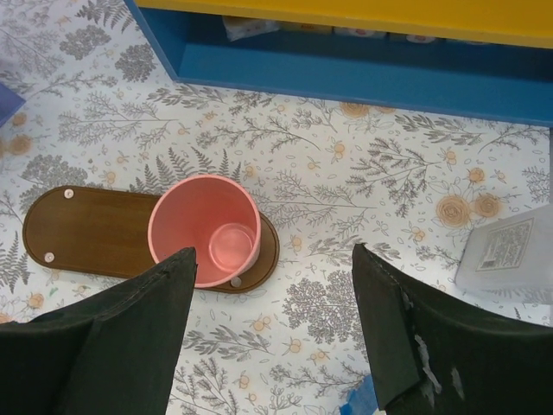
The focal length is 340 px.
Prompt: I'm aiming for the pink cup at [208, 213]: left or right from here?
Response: left

